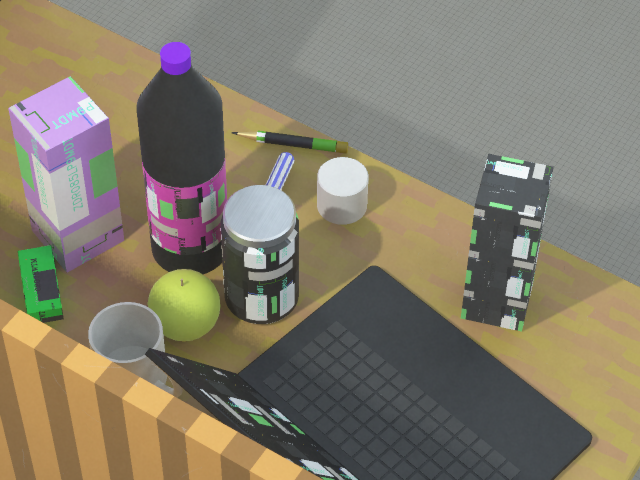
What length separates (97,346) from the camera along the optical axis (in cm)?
185.2

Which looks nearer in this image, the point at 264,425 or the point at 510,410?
the point at 264,425

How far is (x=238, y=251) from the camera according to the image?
5.964 ft

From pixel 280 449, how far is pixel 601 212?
65.20 inches

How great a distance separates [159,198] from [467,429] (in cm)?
40.4

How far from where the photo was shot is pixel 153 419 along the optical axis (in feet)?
3.79

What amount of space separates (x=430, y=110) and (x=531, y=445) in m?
1.61

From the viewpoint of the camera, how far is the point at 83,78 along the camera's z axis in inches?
84.21

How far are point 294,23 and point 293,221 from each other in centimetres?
172.6

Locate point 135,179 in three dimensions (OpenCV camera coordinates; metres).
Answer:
(-0.214, -0.070, 2.042)

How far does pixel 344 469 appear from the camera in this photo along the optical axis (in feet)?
5.83

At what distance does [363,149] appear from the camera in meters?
3.29

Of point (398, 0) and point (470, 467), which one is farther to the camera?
point (398, 0)

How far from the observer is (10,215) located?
200.7cm

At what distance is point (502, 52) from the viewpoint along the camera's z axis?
3450 millimetres

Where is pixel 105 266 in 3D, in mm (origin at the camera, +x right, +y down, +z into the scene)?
(-239, 30, 1964)

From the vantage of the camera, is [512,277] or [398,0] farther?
[398,0]
